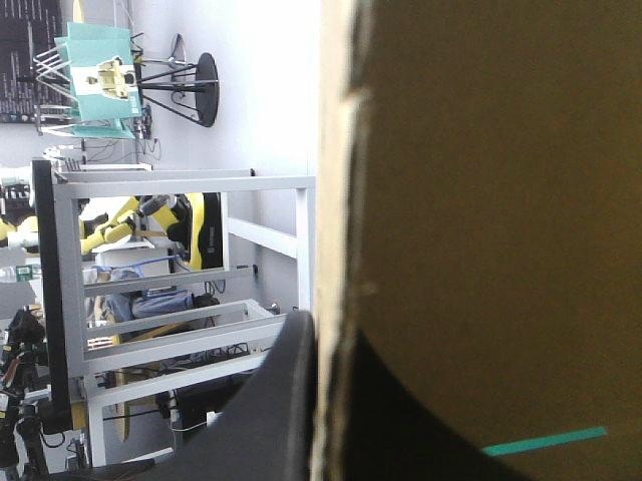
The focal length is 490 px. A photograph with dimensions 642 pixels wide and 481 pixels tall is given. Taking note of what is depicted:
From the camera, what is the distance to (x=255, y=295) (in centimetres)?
282.9

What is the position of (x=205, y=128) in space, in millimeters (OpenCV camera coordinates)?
(-773, -595, 3424)

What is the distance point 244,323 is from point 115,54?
190.9 cm

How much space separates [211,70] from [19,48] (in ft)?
6.10

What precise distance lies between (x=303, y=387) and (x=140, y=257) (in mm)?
3715

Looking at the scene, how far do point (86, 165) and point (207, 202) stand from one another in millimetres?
2398

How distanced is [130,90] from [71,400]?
6.604 ft

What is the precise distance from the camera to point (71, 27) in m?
2.79

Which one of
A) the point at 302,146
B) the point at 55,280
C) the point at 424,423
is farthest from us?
the point at 302,146

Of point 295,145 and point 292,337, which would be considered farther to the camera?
point 295,145

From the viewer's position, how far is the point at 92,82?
293.2 cm

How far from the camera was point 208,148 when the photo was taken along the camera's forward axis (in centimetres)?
341.2

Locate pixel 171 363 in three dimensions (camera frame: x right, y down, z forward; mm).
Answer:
(-622, 632, 2121)

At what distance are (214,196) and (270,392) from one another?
3088 mm

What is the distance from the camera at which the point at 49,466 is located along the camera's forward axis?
168.4cm

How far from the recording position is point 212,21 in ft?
10.46

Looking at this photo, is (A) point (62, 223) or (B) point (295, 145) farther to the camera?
(B) point (295, 145)

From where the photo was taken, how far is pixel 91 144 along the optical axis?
5153 mm

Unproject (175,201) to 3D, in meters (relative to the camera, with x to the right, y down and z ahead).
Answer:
(-0.963, -0.088, 3.362)

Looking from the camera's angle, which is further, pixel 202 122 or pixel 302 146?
pixel 202 122

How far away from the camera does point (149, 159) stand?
4.95 meters

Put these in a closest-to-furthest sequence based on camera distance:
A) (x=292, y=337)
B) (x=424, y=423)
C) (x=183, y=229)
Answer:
(x=424, y=423) → (x=292, y=337) → (x=183, y=229)

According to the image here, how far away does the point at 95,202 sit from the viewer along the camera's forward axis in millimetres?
3234
